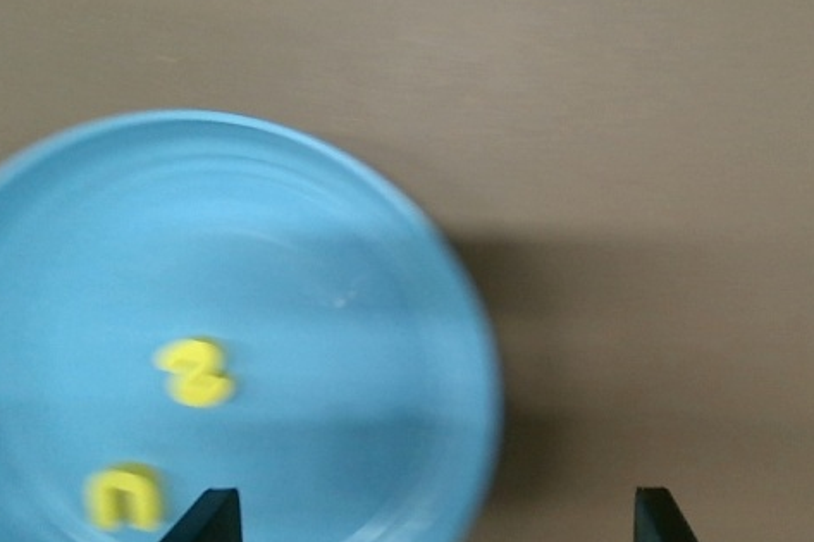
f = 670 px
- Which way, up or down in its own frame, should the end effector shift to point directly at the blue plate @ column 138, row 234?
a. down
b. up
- b
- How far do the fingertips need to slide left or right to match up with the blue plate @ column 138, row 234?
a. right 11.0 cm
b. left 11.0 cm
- b
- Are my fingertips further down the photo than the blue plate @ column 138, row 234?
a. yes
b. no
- a
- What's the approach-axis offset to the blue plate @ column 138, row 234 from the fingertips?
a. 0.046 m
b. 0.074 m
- b
